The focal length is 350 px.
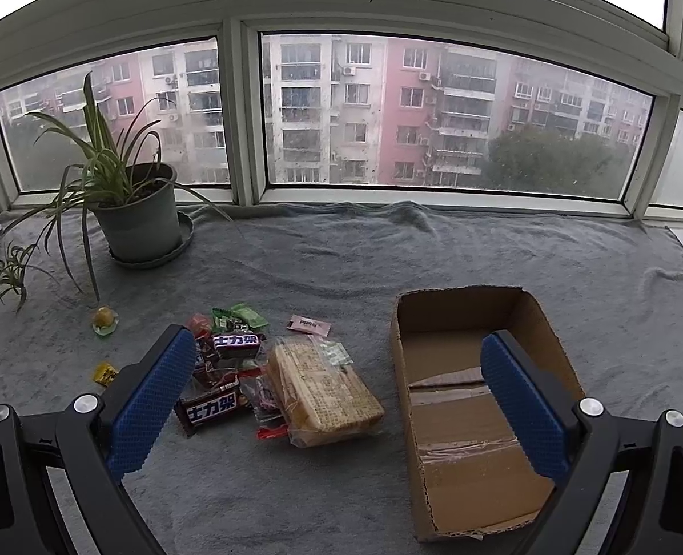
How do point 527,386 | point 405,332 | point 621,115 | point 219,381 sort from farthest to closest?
point 621,115 → point 405,332 → point 219,381 → point 527,386

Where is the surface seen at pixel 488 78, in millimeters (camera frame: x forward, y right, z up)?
(502, 261, 338)

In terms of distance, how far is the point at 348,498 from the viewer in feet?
0.890

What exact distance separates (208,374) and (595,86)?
80.8cm

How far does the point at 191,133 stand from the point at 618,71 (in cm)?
83.0

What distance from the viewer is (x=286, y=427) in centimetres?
31.0

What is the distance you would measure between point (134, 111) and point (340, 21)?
0.411 m

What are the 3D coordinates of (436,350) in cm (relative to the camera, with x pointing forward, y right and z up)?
(39.5, 11.0, -8.7)

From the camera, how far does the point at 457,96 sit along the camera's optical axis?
52.9 cm

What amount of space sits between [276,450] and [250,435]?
0.030m

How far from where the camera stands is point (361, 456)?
0.996 ft

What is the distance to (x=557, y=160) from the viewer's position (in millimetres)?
604

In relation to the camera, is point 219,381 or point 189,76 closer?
point 219,381

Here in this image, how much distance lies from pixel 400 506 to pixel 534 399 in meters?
0.253

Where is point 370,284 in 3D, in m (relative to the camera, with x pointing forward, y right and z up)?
(0.483, 0.039, -0.009)

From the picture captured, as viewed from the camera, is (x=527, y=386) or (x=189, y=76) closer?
(x=527, y=386)

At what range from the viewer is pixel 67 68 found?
0.434 meters

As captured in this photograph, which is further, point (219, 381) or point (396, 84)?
point (396, 84)

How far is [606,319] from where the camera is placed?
16.63 inches

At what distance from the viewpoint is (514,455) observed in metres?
0.289

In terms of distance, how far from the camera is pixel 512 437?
0.307 metres

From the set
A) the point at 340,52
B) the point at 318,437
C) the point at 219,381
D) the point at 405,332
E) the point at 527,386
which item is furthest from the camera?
the point at 340,52

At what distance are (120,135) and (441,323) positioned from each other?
0.641 metres
